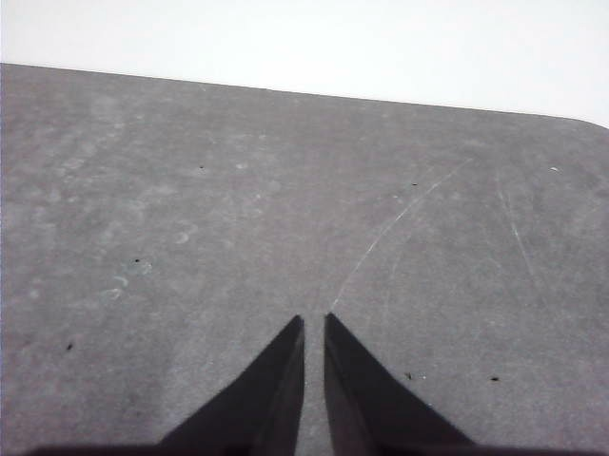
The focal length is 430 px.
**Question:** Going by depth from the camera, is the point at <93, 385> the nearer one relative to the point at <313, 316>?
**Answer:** Yes.

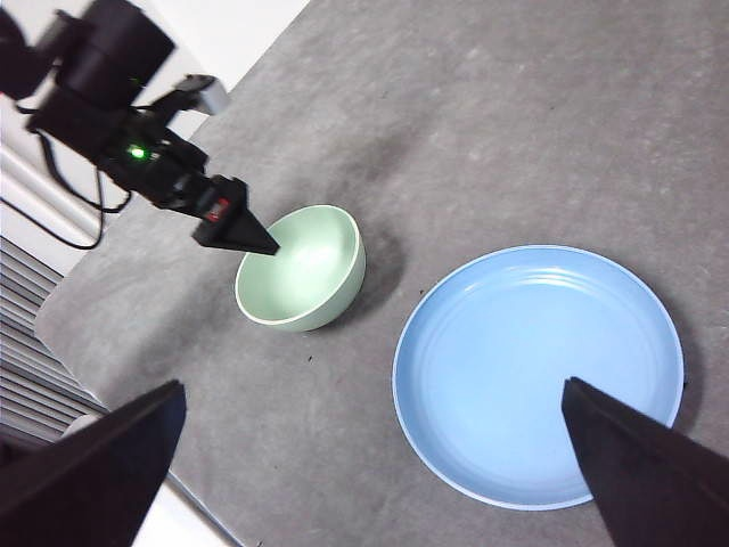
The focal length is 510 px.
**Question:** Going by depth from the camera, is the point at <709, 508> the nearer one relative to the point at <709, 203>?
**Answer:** Yes.

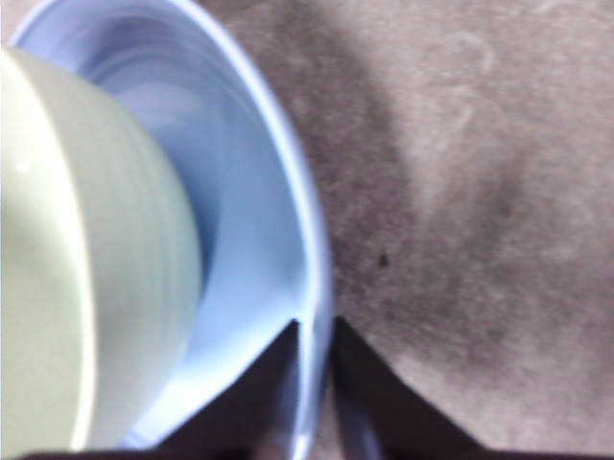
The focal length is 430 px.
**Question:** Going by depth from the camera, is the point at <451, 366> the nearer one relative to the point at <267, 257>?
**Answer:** Yes.

